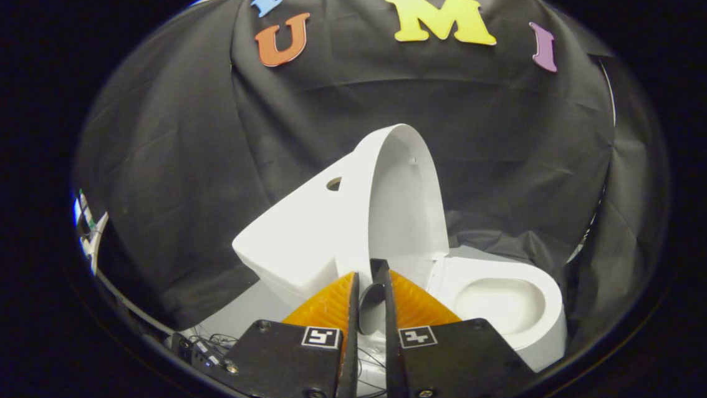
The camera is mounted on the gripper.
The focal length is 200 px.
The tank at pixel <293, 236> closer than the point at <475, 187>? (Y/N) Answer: Y
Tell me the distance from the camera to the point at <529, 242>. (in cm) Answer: Approx. 76.1 centimetres
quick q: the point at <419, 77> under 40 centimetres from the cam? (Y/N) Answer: N
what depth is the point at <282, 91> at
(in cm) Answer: Approx. 78.2 centimetres
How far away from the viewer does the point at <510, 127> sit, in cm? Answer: Approx. 60.1 centimetres
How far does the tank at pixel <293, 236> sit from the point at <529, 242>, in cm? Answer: Approx. 118.8 centimetres
